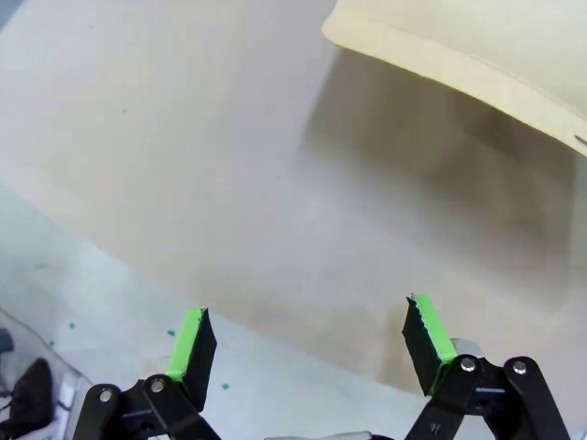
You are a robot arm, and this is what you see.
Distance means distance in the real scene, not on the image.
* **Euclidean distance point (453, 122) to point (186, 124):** 0.160m
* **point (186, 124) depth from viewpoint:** 0.188m
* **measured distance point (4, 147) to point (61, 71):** 0.075m
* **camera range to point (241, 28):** 0.200m
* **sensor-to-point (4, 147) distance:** 0.191m
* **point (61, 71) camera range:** 0.200m
